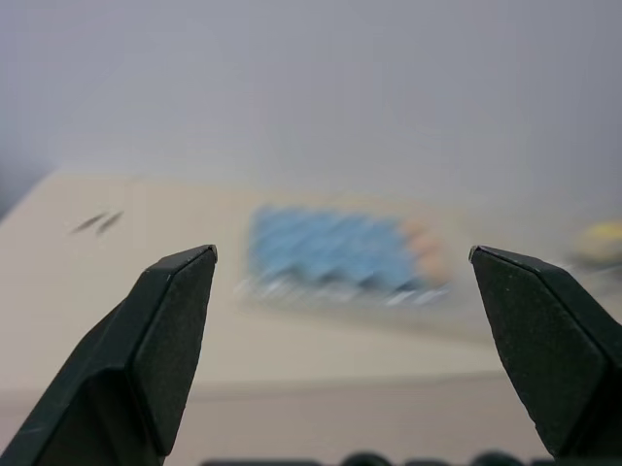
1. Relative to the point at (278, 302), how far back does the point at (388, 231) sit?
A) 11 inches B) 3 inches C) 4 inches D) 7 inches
C
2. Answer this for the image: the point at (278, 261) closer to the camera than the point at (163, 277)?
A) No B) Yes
A
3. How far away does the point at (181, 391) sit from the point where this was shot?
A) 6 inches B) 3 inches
B
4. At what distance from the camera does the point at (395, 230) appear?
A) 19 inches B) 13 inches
A
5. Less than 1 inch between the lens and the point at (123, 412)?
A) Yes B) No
B
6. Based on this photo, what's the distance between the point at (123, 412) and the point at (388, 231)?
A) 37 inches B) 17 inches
B
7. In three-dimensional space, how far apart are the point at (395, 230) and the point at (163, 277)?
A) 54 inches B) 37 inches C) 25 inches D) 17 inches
D
